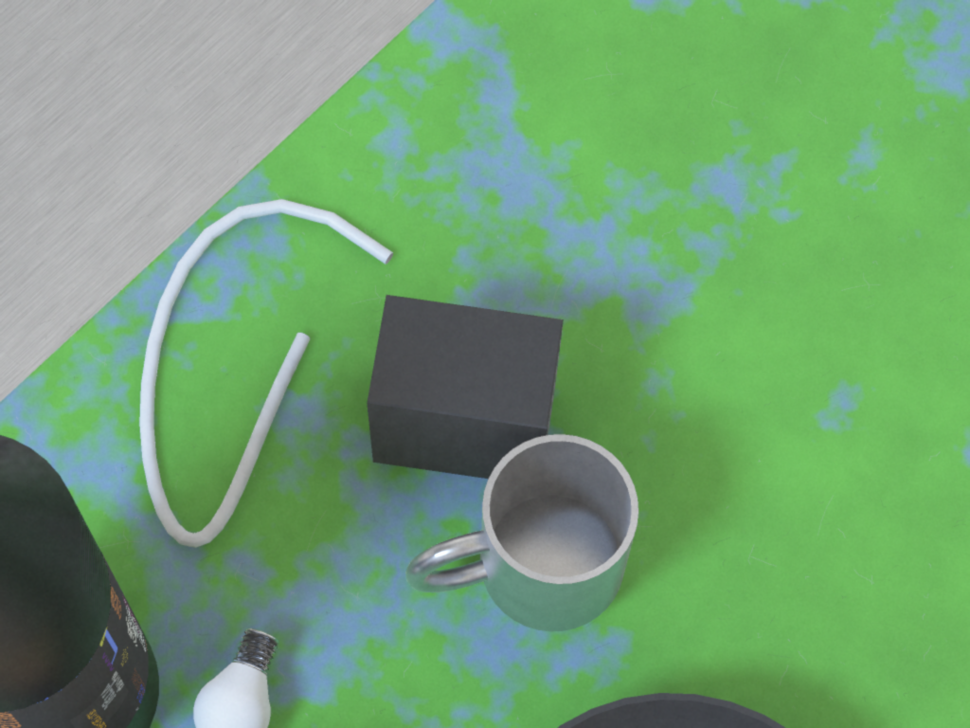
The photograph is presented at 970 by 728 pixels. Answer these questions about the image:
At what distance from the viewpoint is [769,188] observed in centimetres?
111.2

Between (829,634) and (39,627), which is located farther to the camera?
(829,634)

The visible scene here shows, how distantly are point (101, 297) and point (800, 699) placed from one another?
1.103 metres

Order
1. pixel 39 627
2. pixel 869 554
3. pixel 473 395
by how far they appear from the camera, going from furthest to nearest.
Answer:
pixel 869 554, pixel 473 395, pixel 39 627

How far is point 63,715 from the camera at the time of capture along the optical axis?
890 millimetres

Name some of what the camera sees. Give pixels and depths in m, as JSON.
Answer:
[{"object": "box", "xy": [459, 385], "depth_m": 0.983}]

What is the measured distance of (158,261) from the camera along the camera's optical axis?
1.093 metres

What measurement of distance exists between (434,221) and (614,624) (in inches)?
8.69

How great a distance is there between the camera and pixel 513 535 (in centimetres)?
104.2

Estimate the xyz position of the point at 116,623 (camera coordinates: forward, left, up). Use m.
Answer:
(0.889, 0.147, -0.103)

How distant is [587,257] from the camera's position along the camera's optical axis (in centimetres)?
109.7

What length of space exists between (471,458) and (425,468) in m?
0.033

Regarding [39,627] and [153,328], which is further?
[153,328]

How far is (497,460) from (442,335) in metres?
0.071

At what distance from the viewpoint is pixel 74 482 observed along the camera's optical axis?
3.452 feet

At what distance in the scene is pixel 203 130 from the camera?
2.048 metres

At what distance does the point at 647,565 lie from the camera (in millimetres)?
1042

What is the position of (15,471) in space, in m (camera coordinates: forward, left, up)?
(0.785, 0.165, -0.038)
